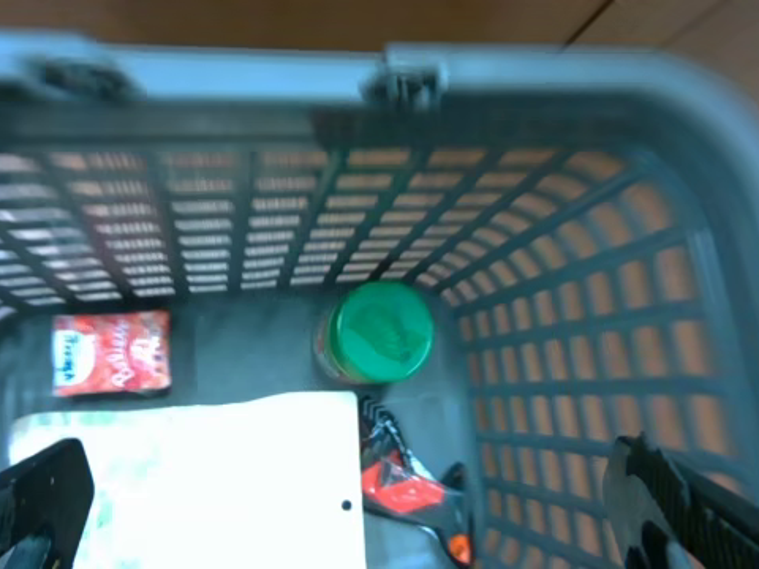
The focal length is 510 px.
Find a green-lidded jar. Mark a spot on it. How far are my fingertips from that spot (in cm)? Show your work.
Where the fingertips would meet: at (344, 467), depth ≈ 9.5 cm
Green-lidded jar: at (375, 331), depth ≈ 32.8 cm
Ahead = object depth − fingertip depth = 32.8 − 9.5 = 23.3 cm
Right of the fingertips ≈ 1.7 cm
Down from the fingertips ≈ -0.5 cm
Straight-line distance = √(ahead² + right² + down²) = √(23.3² + 1.7² + (-0.5)²) = 23.4 cm
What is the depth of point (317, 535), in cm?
35.3
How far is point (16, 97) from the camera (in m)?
0.150
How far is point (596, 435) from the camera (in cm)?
29.1
